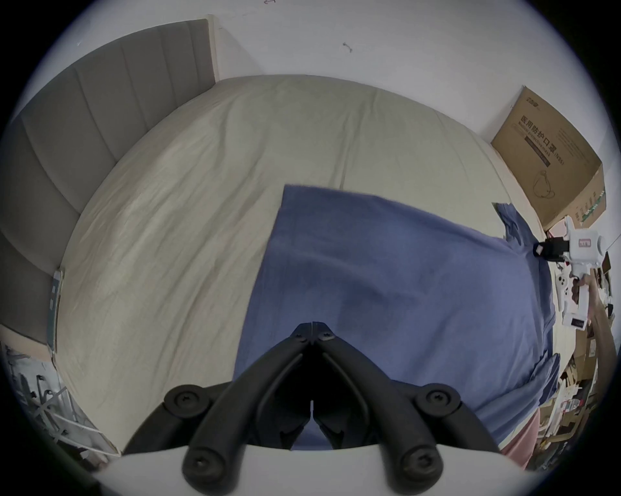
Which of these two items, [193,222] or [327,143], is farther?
[327,143]

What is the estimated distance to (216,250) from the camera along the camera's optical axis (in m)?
0.176

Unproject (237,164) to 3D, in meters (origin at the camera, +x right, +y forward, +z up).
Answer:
(-0.106, 0.236, 0.122)

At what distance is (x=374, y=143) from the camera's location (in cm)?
29.4

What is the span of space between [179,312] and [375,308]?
0.190 m

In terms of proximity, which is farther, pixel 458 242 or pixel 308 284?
pixel 458 242

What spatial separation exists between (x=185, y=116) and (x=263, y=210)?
1.478 ft

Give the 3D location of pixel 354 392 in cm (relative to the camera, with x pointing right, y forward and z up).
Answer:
(1.6, 5.2, -5.2)

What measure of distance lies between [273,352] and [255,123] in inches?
15.04

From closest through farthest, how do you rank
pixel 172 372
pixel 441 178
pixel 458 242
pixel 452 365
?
pixel 172 372, pixel 452 365, pixel 458 242, pixel 441 178

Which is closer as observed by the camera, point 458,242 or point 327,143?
point 458,242

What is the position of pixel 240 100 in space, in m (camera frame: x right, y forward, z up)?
(-0.189, 0.367, 0.400)

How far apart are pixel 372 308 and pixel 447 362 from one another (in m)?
0.115

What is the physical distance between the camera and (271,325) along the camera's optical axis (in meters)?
0.148

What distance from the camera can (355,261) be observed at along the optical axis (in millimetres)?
184

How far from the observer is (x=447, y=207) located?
24.0 centimetres

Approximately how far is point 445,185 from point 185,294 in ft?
1.384

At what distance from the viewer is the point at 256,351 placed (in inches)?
5.36

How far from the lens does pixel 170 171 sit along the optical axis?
0.746 feet

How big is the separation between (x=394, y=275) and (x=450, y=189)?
235 millimetres

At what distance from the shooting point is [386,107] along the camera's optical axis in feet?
1.393

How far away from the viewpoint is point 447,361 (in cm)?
14.0

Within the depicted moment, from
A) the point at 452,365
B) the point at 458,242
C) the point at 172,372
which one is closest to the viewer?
the point at 172,372
